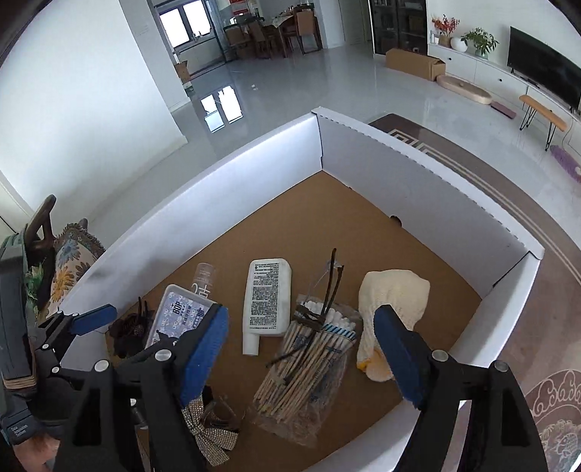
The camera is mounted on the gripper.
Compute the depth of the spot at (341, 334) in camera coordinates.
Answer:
Estimated at 0.188 metres.
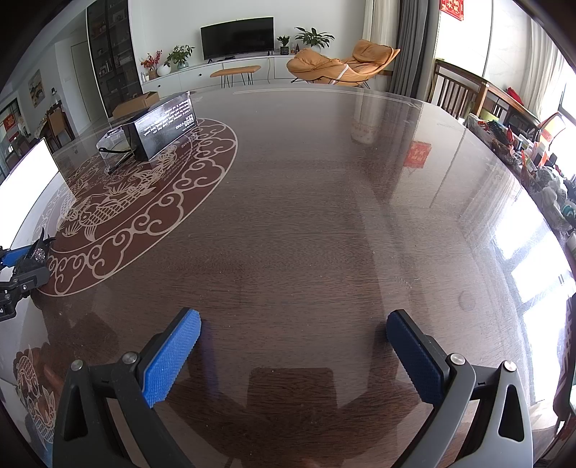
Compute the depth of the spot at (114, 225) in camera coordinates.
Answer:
Estimated at 0.158 metres.
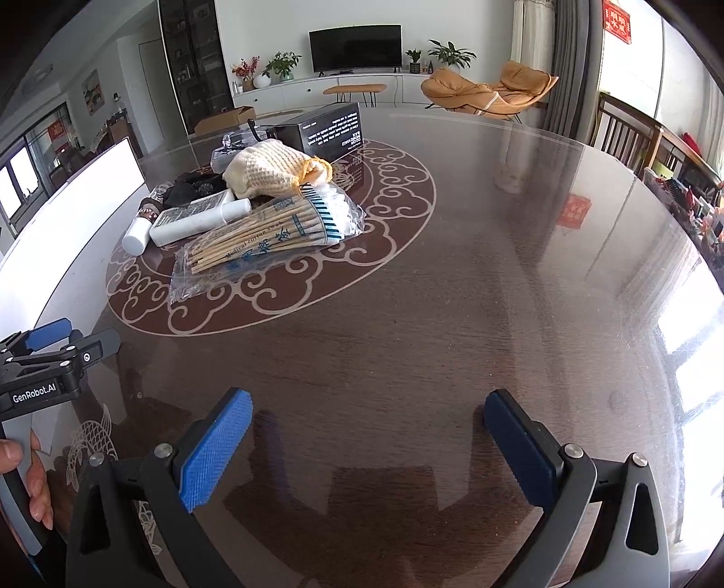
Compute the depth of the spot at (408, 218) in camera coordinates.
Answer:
Estimated at 0.195 metres.
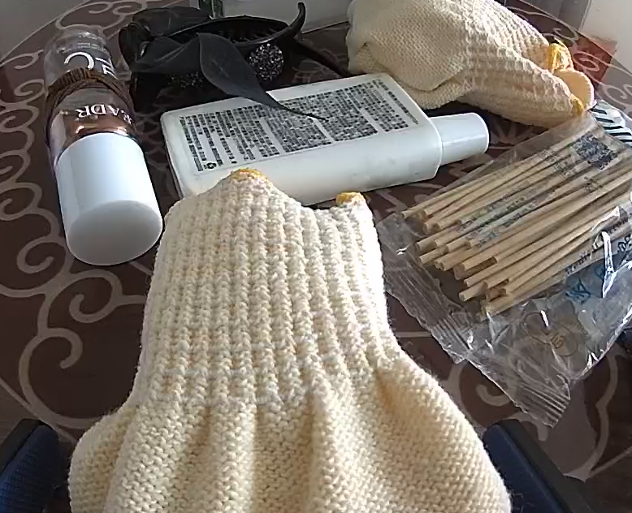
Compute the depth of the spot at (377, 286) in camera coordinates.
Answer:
Estimated at 0.093 metres.
